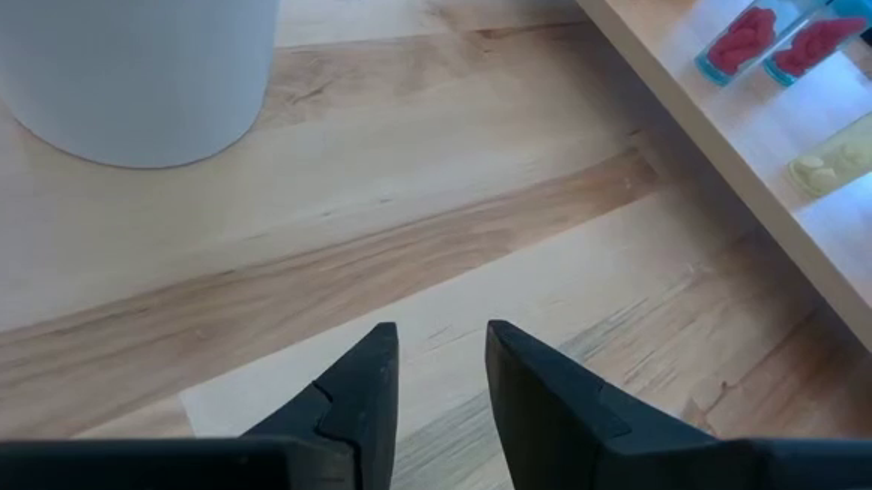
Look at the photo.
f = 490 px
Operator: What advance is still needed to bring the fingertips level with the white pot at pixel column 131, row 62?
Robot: 4.0 cm
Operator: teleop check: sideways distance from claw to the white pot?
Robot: 8.0 cm left
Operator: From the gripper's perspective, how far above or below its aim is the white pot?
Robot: 6.1 cm up
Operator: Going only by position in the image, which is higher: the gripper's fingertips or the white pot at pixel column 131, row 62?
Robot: the white pot at pixel column 131, row 62
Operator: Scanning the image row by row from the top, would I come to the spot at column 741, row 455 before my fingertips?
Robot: no
